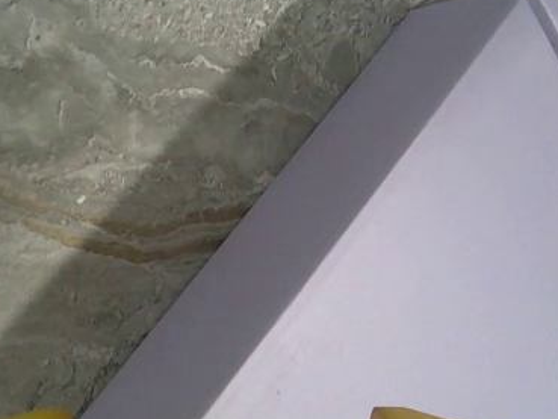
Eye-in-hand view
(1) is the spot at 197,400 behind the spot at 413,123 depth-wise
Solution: no
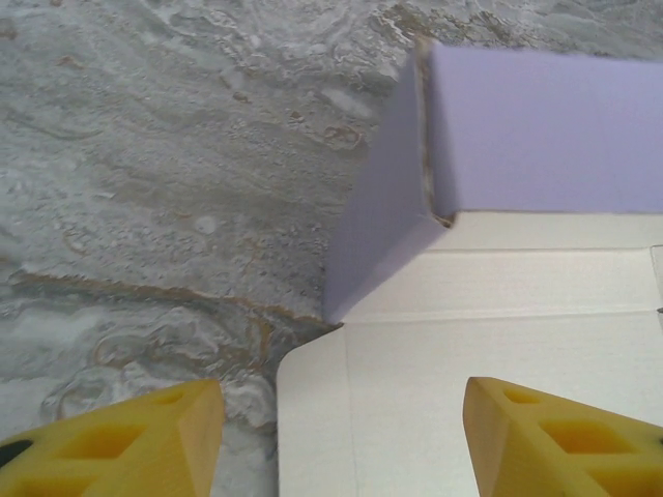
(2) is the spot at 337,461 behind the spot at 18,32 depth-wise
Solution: no
